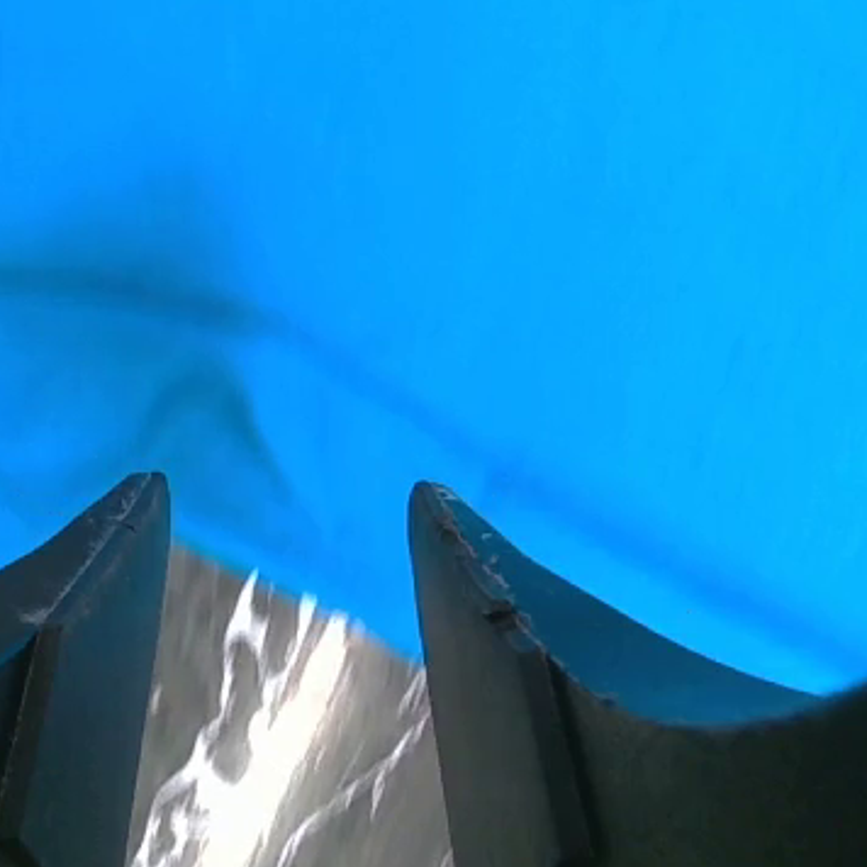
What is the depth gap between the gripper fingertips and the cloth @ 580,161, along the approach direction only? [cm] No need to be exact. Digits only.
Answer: 17
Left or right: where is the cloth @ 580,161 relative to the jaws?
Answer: right
